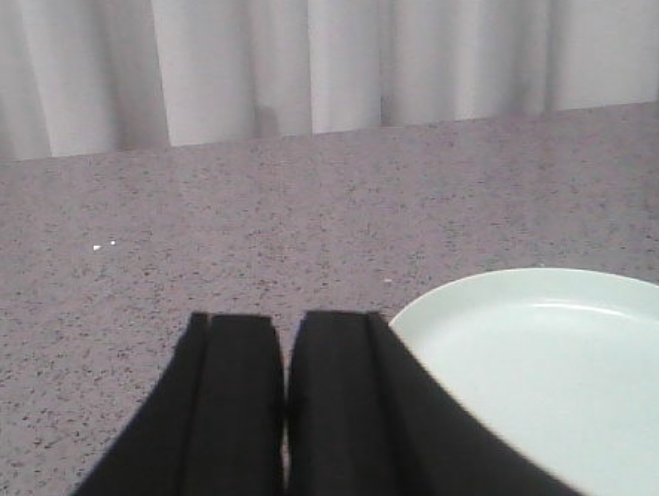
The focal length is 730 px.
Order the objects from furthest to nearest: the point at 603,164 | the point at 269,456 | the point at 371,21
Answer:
the point at 371,21, the point at 603,164, the point at 269,456

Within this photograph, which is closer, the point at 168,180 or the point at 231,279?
the point at 231,279

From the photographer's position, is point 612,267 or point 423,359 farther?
point 612,267

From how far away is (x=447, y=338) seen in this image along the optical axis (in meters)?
0.39

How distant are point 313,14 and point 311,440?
58.5 centimetres

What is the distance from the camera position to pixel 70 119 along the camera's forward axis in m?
0.66

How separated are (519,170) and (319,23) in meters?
0.21

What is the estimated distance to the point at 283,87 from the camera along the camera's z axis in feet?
2.23

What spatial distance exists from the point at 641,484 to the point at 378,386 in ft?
0.84

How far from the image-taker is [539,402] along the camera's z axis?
0.35 metres

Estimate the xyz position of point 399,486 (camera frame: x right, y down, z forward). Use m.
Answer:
(0.007, 0.026, 0.082)

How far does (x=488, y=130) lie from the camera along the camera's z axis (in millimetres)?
660

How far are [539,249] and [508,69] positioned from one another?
10.98 inches

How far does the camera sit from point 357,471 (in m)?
0.08

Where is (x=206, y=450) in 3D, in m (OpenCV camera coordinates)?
(-0.014, 0.022, 0.082)

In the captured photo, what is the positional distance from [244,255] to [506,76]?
13.70 inches

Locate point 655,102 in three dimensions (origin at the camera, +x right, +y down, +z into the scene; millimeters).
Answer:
(301, -136, 692)

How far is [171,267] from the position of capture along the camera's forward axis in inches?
19.04

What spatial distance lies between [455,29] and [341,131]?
13.8cm

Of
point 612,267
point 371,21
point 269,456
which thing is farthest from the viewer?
point 371,21

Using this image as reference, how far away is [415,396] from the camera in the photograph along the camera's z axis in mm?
89

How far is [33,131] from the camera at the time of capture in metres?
0.68

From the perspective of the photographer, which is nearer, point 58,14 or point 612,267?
point 612,267
